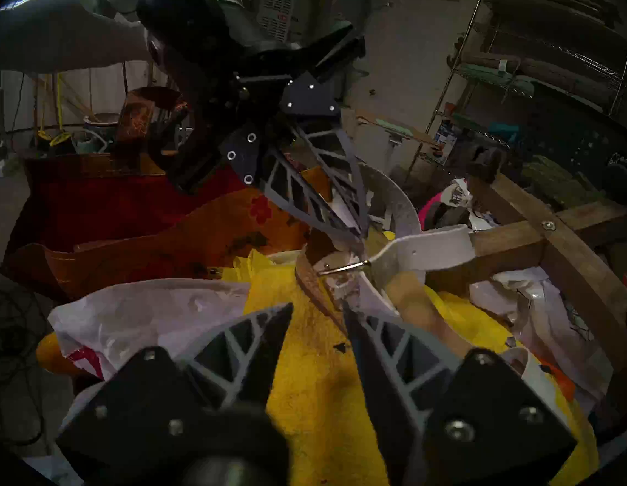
the surface at (355, 444) ↔ the surface at (311, 467) distance (m):
0.03
the surface at (303, 93) ↔ the surface at (462, 6) distance (m):
3.07
the surface at (418, 151) ↔ the surface at (486, 103) distance (m):
0.69
estimated depth of the surface at (303, 93) (m):
0.17
lens-to-surface at (311, 467) distance (m):
0.12
how much farther the surface at (418, 151) is than the surface at (355, 444) (m):
2.24
sensor-to-surface at (462, 6) distance (m):
1.95
measured depth of the surface at (442, 31) (m):
2.17
